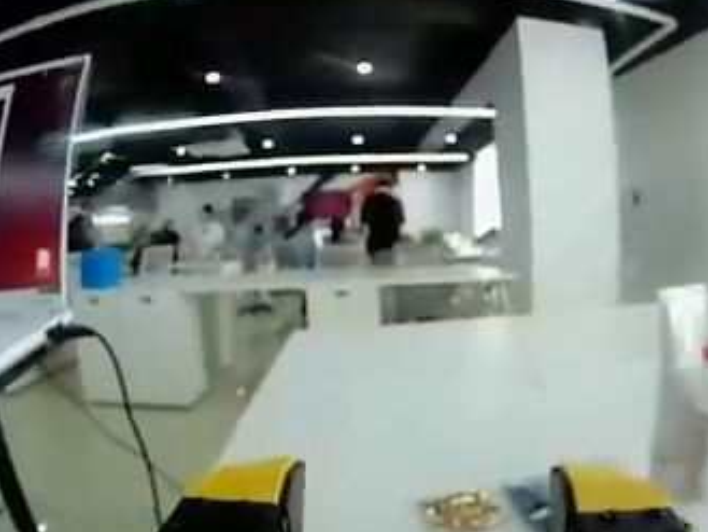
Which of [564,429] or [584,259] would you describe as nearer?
[564,429]

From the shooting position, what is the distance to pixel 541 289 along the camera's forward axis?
2.702m

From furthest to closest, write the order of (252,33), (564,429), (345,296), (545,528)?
(252,33) > (345,296) > (564,429) > (545,528)

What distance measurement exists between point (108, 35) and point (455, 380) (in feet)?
12.628

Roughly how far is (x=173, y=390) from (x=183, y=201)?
2977 mm

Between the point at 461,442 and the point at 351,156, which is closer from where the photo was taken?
the point at 461,442

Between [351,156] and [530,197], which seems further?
[351,156]

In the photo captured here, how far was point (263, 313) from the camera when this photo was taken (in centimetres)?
481.5

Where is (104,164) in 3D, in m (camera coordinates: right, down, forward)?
(-3.180, -1.212, 5.016)

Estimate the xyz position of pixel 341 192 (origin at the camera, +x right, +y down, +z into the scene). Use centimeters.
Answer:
(-14.5, -77.4, 483.2)

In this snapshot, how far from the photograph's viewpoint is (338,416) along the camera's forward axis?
60.3 centimetres

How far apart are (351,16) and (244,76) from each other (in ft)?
4.655

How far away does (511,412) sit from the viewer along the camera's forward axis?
0.559 meters

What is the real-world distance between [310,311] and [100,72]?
325.5cm

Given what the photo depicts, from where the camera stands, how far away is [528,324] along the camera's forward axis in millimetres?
1096

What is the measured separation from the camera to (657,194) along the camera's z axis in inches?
113.06

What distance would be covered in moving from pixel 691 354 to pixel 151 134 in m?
5.659

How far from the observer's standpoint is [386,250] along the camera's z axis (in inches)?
150.14

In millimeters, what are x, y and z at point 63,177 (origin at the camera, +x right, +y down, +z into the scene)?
(-277, -78, 360)

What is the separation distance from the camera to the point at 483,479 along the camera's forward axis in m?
0.402

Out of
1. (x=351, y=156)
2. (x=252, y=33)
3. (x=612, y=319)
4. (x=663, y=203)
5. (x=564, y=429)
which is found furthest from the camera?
(x=351, y=156)

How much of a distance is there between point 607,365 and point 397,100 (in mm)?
4292

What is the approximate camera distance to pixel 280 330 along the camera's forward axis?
4456 mm
